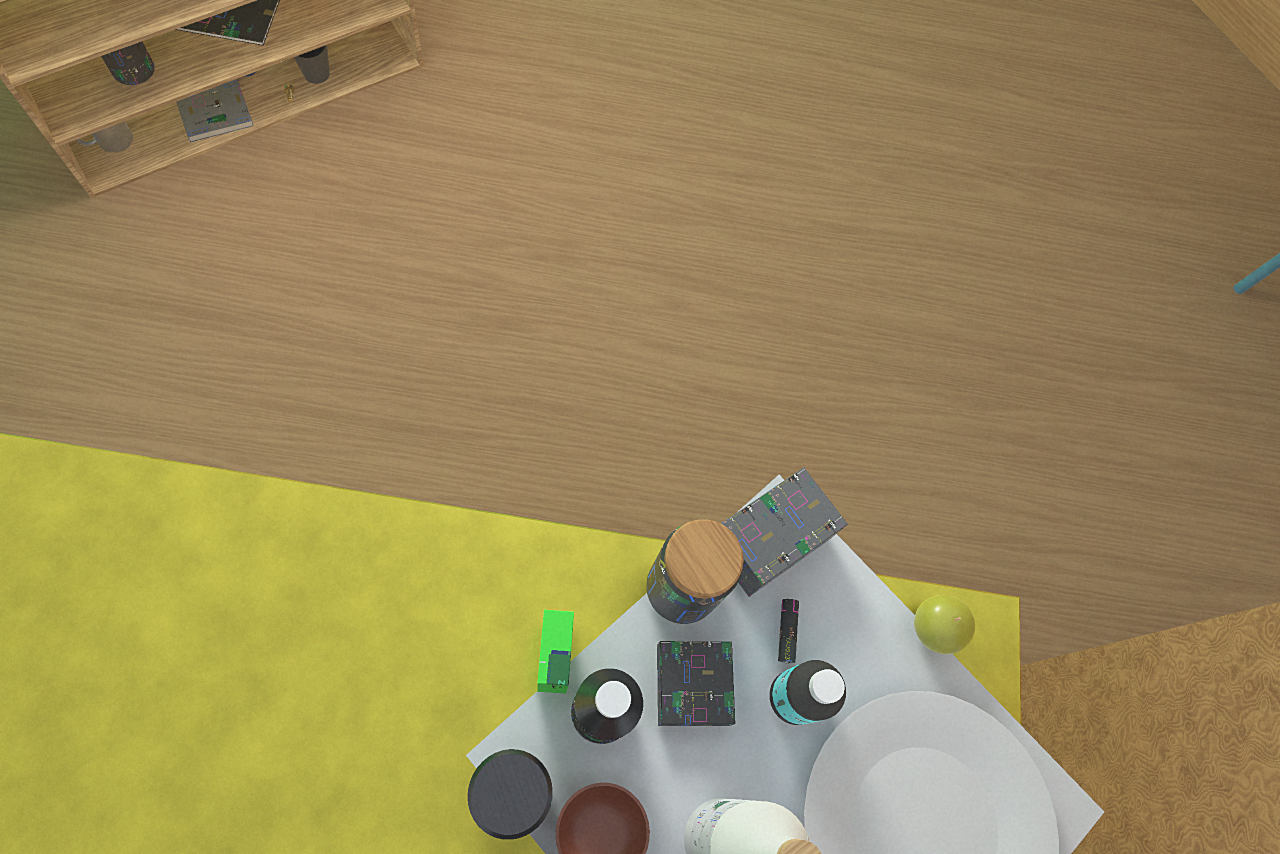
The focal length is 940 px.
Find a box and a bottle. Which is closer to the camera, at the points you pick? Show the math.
Box: pixel (695, 683), depth ~ 94.6 cm
Bottle: pixel (607, 706), depth ~ 80.4 cm
Compare the depths: 80.4 < 94.6
Closer to the camera: bottle
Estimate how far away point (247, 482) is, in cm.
100.1
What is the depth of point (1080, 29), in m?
2.631
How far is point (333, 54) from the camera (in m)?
2.325
